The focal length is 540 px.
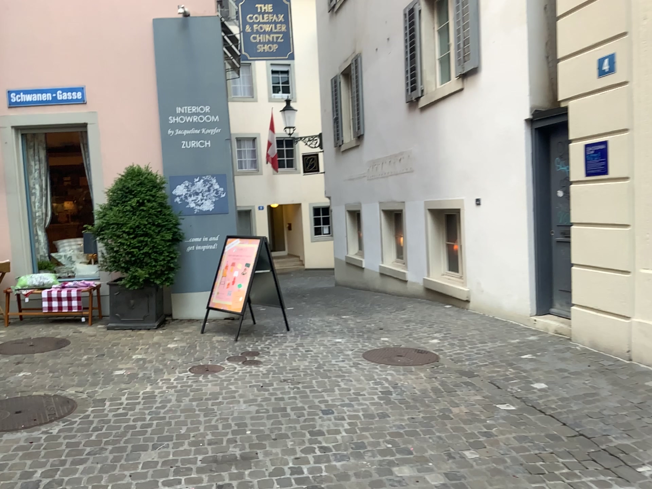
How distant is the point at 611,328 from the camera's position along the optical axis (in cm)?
461

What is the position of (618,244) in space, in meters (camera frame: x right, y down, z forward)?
(2.48, 0.00, 4.52)

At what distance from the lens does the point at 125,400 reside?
3766 millimetres

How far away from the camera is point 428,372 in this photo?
14.5ft

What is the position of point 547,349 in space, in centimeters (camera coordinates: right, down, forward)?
(206, 95, 495)

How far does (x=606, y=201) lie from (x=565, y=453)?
8.60 ft

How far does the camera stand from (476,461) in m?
2.87

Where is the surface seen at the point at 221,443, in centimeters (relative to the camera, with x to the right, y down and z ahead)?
(-56, 112, 306)

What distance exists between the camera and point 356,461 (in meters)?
2.86

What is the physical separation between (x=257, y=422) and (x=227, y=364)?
1357mm

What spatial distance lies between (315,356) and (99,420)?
201 cm

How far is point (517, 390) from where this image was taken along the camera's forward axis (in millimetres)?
3930

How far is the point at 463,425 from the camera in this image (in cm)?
332

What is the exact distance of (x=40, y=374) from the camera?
4414mm

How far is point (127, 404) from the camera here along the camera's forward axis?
12.0 feet
